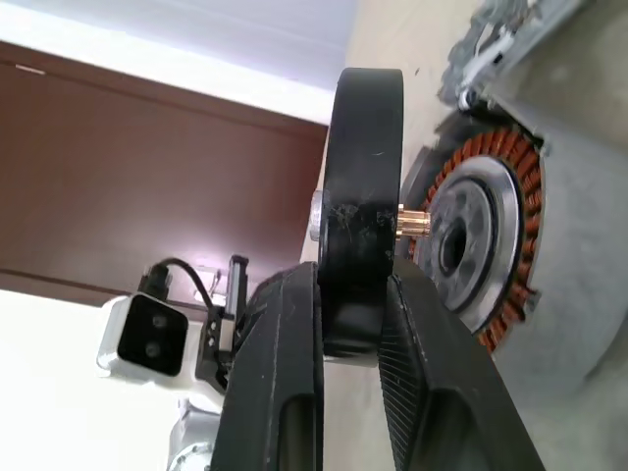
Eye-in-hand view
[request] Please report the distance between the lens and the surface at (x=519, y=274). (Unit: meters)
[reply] 0.102 meters
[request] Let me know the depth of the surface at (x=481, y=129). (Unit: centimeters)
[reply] 14.2 centimeters
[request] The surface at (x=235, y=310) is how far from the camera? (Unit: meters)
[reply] 0.229 meters
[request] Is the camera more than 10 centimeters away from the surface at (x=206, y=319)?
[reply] yes
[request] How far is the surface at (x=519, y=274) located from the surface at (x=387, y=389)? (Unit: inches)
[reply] 2.0 inches
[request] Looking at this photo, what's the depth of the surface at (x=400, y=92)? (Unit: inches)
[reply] 3.4 inches
